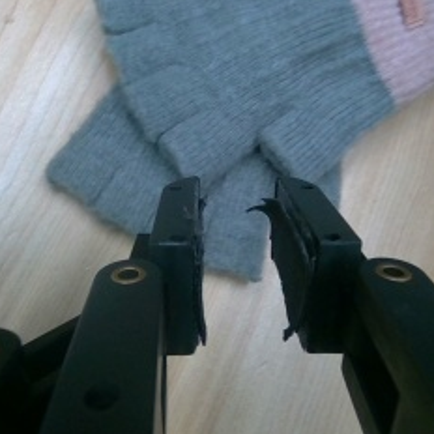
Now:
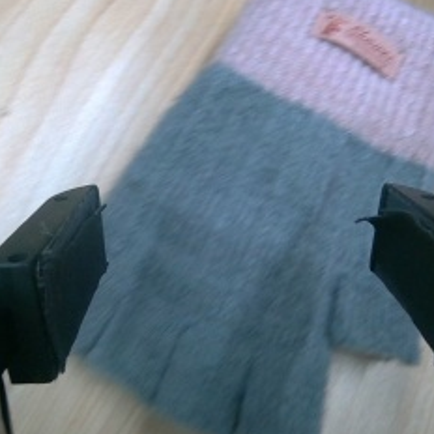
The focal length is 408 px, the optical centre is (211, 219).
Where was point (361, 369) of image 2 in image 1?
hidden
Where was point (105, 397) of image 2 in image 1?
[111, 243]
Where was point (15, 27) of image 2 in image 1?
out of view
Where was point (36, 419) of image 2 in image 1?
[56, 259]
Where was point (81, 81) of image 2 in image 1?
out of view
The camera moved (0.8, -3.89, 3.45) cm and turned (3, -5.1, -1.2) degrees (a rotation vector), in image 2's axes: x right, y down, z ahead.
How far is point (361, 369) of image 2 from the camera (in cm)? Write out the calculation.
Match in image 1: hidden, so can't triangulate
Depth by eye ≈ 13.8 cm
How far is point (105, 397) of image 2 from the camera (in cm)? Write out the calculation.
Match in image 1: (111, 243)
Lens distortion: small
With the camera's turn undone = (111, 243) rotated by (-3, 5.1, 1.2) degrees = (148, 262)
Disparity in y = 262 − 397 = -135 px
Pixels from centre = 262 − 219 = 43 px
Depth = (focal length × move down − pixels from centre × move ahead) / disparity = (408 × (-3.89) − 43 × 3.45) / (-135) = (-1587.12 − 148.35) / (-135) = -1735.47 / (-135) = 12.9 cm
